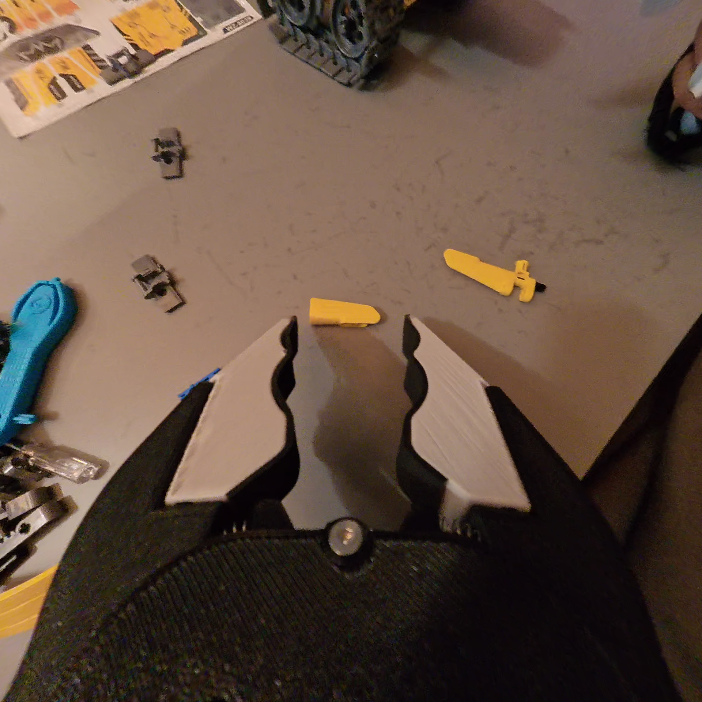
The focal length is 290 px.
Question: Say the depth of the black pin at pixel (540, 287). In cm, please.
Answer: 17.1 cm

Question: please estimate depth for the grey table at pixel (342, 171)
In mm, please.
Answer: 193 mm

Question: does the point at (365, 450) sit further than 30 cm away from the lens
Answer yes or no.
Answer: No

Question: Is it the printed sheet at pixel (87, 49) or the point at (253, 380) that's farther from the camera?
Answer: The printed sheet at pixel (87, 49)

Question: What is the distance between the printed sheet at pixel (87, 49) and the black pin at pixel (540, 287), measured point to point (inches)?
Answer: 13.8 in

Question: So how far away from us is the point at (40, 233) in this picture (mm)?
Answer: 175 mm

